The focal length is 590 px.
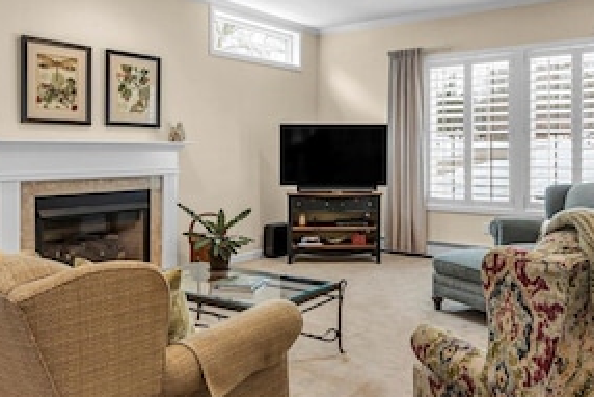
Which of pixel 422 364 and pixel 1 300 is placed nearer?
pixel 1 300

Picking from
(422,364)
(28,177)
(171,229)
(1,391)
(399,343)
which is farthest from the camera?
(171,229)

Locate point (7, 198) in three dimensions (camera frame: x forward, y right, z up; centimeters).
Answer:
(429, -207, 1)

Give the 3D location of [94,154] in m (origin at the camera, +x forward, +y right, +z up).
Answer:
(4.84, -1.64, 0.37)

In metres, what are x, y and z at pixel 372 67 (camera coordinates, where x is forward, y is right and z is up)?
(6.92, 0.92, 1.57)

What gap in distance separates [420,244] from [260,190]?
1902mm

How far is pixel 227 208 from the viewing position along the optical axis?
6285 millimetres

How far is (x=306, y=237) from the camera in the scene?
6.39m

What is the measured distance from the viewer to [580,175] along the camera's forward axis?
219 inches

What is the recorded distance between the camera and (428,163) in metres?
6.59

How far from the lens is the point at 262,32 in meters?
6.66

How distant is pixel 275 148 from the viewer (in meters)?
6.77

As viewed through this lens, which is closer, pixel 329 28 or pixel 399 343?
pixel 399 343

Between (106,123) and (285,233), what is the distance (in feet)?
7.66

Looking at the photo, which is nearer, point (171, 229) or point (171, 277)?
point (171, 277)

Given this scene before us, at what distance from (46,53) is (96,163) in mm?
932

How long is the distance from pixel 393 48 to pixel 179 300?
17.5 ft

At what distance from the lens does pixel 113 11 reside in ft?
16.5

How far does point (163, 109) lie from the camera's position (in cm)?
551

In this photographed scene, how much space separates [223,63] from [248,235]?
73.8 inches

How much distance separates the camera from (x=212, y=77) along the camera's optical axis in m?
5.98

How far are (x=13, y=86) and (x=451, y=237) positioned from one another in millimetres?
4532

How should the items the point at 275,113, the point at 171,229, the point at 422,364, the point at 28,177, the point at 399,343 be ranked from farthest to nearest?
the point at 275,113
the point at 171,229
the point at 28,177
the point at 399,343
the point at 422,364
